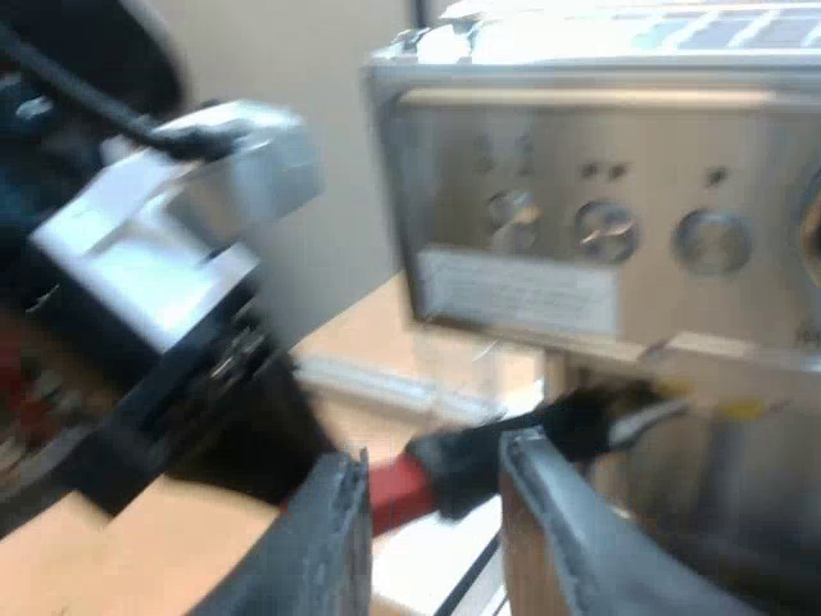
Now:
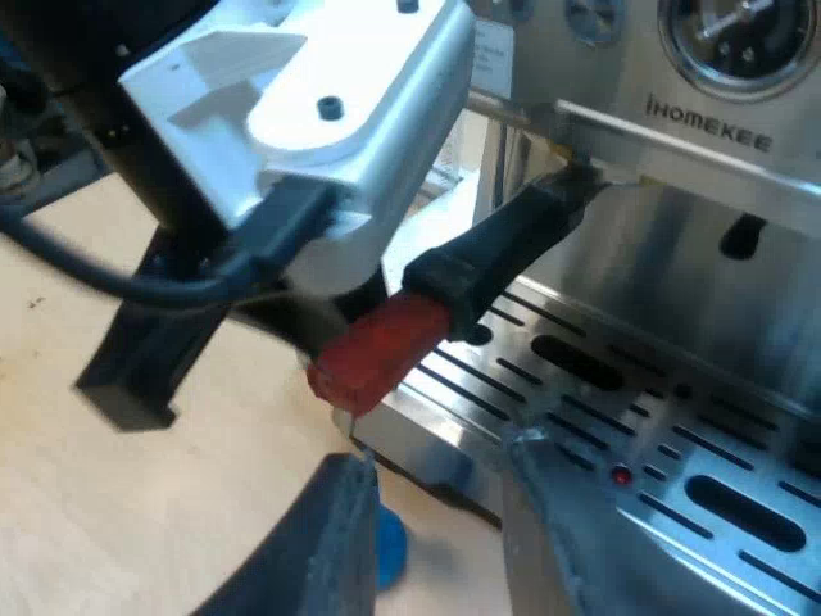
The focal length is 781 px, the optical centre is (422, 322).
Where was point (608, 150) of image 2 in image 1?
[750, 386]
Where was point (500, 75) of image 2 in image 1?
[600, 318]
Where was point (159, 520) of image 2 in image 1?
out of view
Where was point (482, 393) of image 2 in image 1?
out of view
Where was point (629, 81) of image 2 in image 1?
[767, 311]
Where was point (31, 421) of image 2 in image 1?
out of view
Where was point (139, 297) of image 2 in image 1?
moved
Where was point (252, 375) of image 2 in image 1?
out of view
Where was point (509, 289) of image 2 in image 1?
hidden
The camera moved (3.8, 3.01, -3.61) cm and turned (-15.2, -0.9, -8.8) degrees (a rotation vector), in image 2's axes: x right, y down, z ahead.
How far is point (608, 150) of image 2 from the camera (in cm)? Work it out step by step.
Match in image 1: (750, 386)
Lens distortion: small
With the camera's turn undone = (750, 386) rotated by (15.2, 0.9, 8.8) degrees = (768, 229)
Disparity in x = 768 - 608 = 160 px
Pixels from centre = 768 - 422 = 346 px
Depth = (focal length * move right - pixels from centre * move ahead) / disparity = (781 * 3.8 - 346 * (-3.61)) / 160 = (2967.8 - (-1249.06)) / 160 = 4216.86 / 160 = 26.4 cm
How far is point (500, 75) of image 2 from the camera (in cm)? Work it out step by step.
Match in image 1: (600, 318)
Lens distortion: small
With the camera's turn undone = (600, 318) rotated by (15.2, 0.9, 8.8) degrees = (634, 136)
Disparity in x = 634 - 500 = 134 px
Pixels from centre = 634 - 422 = 212 px
Depth = (focal length * move right - pixels from centre * move ahead) / disparity = (781 * 3.8 - 212 * (-3.61)) / 134 = (2967.8 - (-765.32)) / 134 = 3733.12 / 134 = 27.9 cm
